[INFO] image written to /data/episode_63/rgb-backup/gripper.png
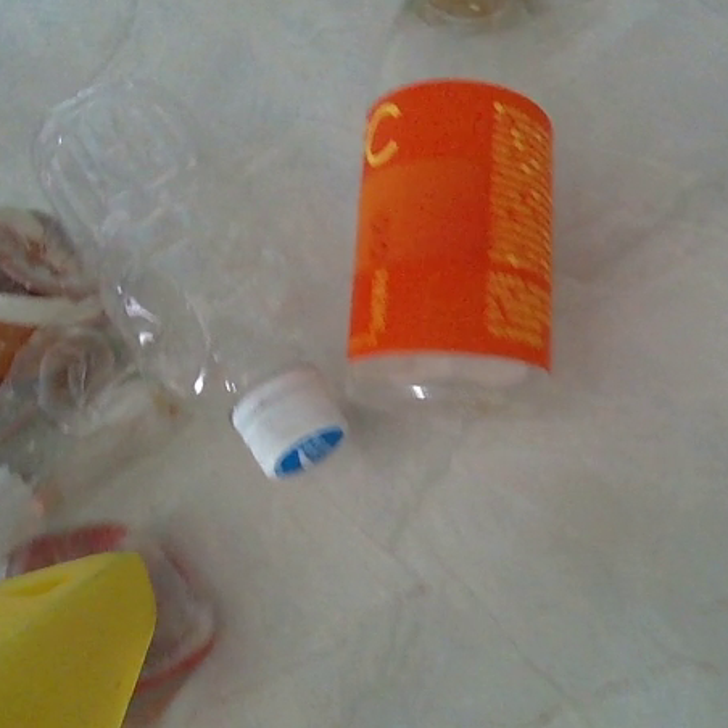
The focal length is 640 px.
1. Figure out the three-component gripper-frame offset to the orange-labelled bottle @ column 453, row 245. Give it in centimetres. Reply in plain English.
The move is 0.2 cm to the left, 2.4 cm up and 8.6 cm forward.
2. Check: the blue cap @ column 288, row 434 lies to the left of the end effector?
Yes.
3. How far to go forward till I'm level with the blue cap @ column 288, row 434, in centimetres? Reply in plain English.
About 9.0 cm.
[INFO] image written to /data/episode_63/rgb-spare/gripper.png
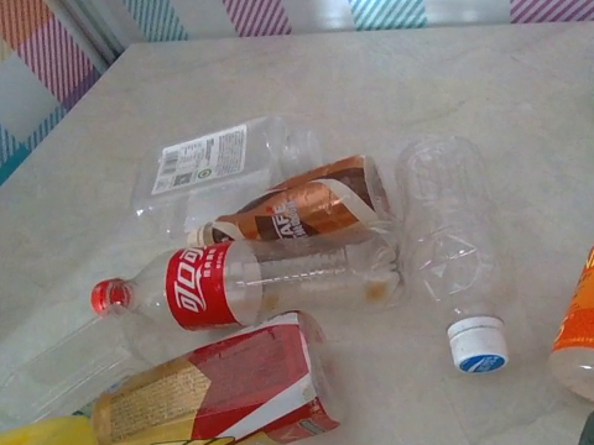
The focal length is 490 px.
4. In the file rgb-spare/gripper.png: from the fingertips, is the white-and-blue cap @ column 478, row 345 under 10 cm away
No.
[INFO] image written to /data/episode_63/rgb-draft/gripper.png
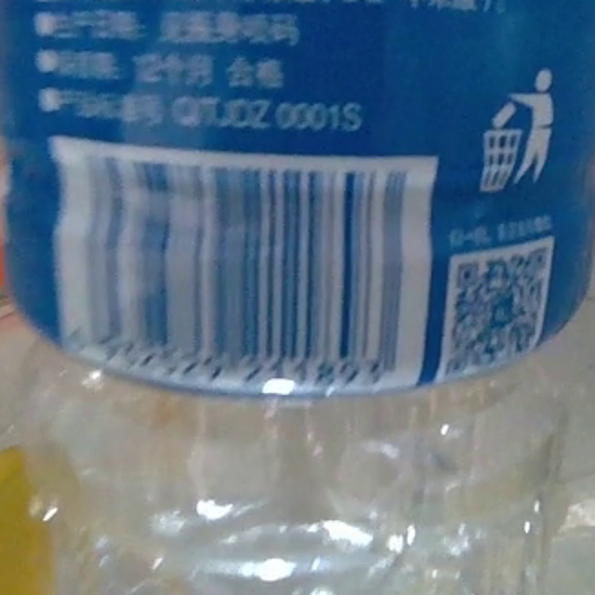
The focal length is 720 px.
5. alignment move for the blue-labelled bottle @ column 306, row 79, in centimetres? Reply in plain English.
Needs 0.5 cm to the left and 5.8 cm up to point at the blue-labelled bottle @ column 306, row 79.
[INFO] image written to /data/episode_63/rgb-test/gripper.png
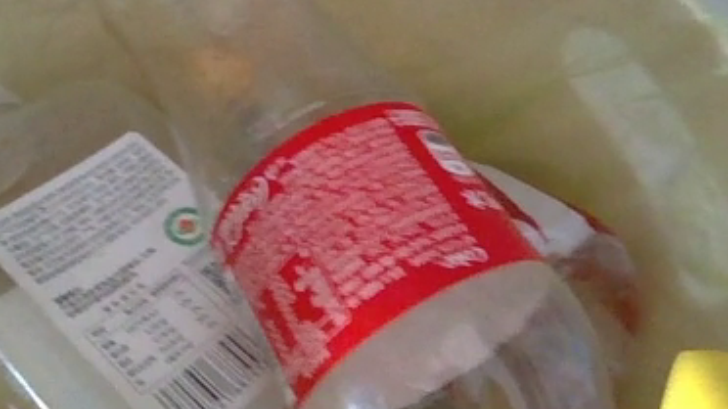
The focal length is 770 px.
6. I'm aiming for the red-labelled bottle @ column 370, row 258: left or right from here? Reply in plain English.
Right.
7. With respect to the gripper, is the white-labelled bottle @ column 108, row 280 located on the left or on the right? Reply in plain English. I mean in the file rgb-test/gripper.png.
Left, I think.
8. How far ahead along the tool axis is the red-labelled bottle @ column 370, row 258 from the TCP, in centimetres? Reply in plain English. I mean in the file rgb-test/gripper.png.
About 5.7 cm along the axis.
